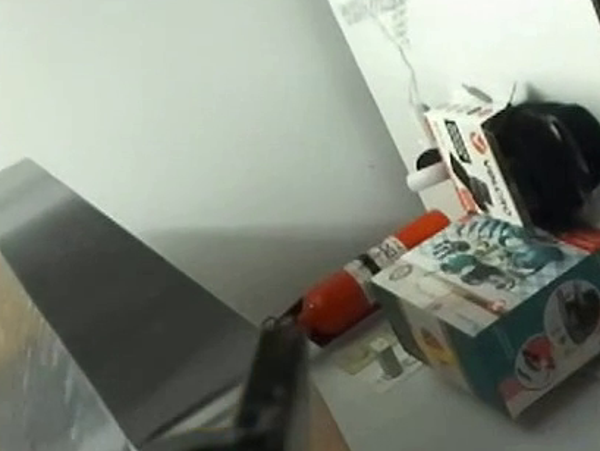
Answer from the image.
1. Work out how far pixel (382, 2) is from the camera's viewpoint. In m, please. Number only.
1.582
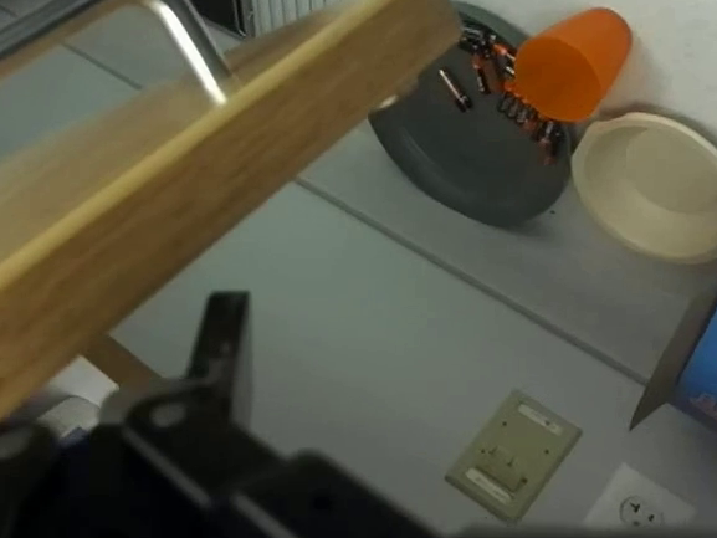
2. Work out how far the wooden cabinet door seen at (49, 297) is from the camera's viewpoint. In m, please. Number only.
0.150
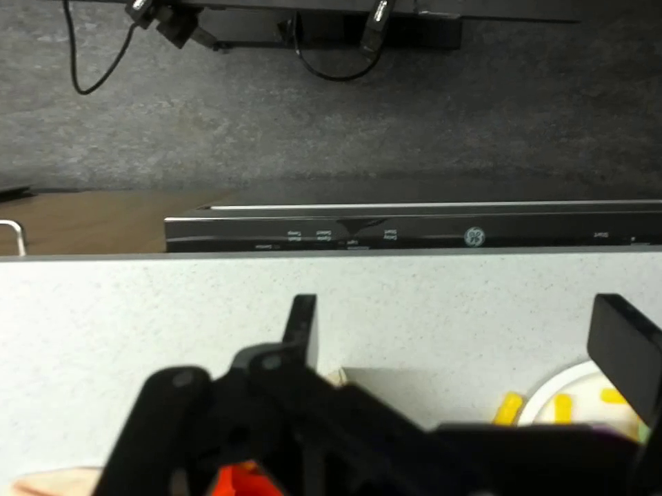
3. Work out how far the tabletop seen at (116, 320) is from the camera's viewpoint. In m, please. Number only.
0.489
